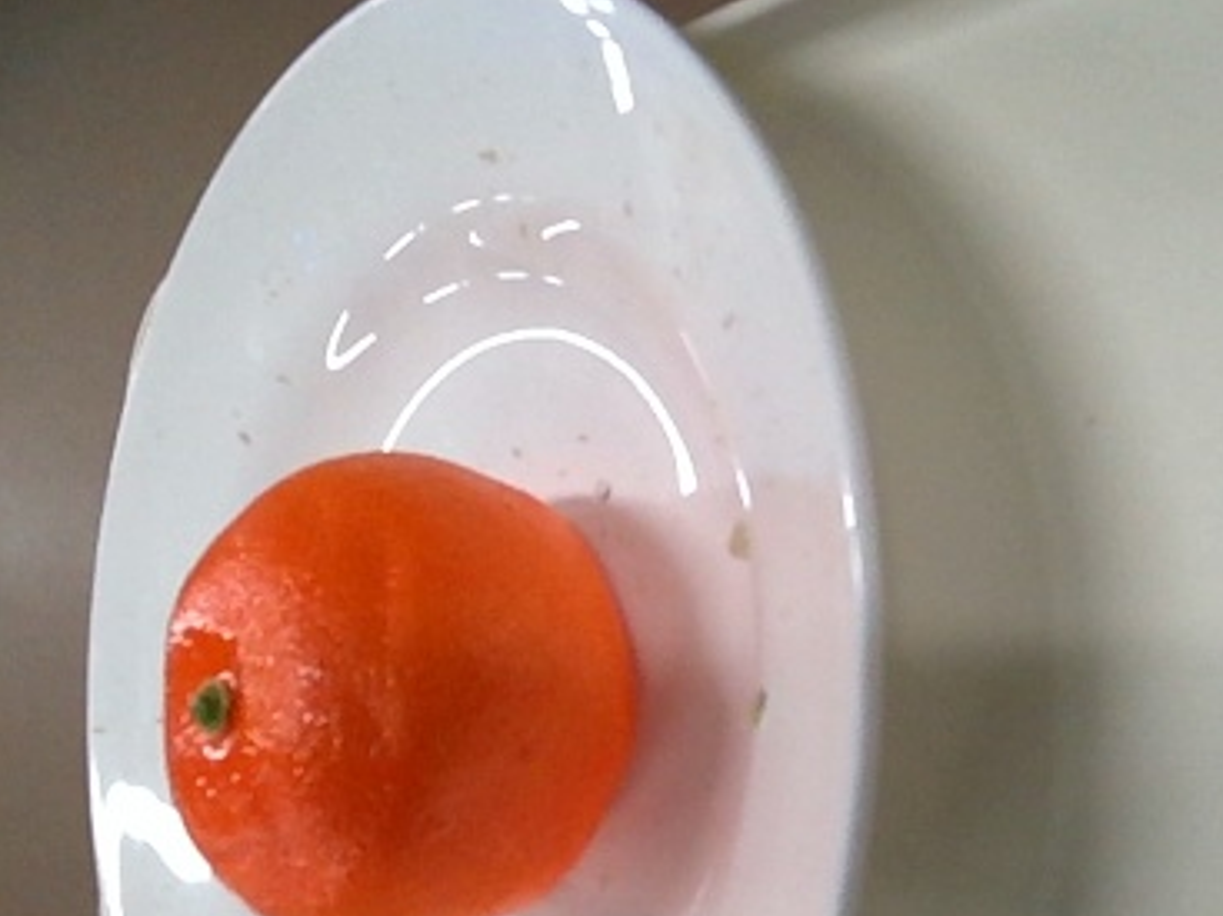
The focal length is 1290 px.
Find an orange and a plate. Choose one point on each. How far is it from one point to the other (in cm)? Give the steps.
Orange: at (394, 701), depth ≈ 16.0 cm
Plate: at (628, 228), depth ≈ 18.5 cm
Offset in the image plane ≈ 7.2 cm
Depth offset = 18.5 − 16.0 = 2.5 cm
Distance = √(offset in the image plane² + depth offset²) = √(7.2² + 2.5²) = 7.6 cm
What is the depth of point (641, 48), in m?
0.17
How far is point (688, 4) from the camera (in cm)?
20.9
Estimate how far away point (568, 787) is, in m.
0.18
